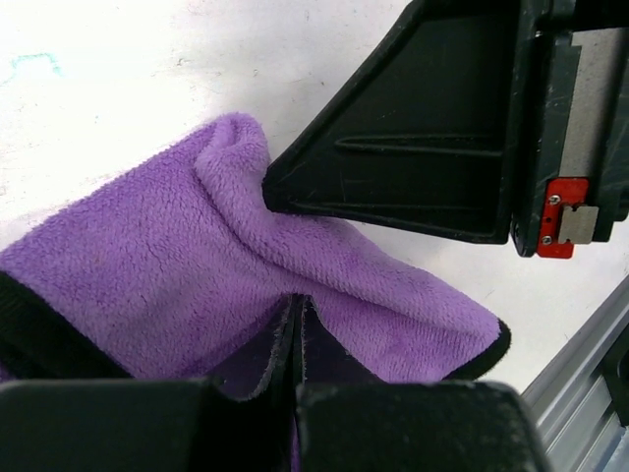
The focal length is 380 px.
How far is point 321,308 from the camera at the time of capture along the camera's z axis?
0.144 m

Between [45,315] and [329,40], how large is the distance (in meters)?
0.156

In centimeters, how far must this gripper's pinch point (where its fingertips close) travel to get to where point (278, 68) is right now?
9.9

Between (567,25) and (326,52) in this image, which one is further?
(326,52)

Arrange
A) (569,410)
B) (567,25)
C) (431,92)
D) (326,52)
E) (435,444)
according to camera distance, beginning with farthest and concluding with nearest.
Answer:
(569,410) → (326,52) → (431,92) → (567,25) → (435,444)

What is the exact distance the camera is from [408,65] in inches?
3.97

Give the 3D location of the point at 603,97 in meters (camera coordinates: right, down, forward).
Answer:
(0.056, -0.028, 0.075)

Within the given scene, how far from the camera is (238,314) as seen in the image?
0.420 feet

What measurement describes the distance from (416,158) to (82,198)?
0.346 ft

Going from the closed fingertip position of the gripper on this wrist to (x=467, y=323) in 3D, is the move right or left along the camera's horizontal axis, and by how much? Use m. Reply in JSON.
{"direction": "right", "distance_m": 0.064}

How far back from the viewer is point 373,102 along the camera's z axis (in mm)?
109

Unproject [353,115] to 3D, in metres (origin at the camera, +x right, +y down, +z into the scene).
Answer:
(0.010, -0.037, 0.113)

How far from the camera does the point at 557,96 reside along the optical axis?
77mm

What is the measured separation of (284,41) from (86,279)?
0.406 ft

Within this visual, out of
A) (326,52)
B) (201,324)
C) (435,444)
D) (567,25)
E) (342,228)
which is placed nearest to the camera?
(435,444)

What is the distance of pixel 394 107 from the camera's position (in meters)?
0.107

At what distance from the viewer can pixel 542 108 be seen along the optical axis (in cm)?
8.0

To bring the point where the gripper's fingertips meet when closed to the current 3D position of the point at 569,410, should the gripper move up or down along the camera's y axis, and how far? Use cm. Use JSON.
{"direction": "down", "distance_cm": 8.4}

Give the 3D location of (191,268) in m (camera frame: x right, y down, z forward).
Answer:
(-0.041, 0.009, 0.122)

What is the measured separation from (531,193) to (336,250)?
71mm

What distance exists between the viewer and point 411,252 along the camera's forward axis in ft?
0.621

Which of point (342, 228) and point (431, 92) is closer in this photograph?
point (431, 92)

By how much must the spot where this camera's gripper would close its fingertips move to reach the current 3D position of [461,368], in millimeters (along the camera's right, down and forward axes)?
(63, 26, 0)

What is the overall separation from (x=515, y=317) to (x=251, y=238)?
17.4 centimetres

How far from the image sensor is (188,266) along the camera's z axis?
0.121m

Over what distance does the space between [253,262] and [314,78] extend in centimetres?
9.1
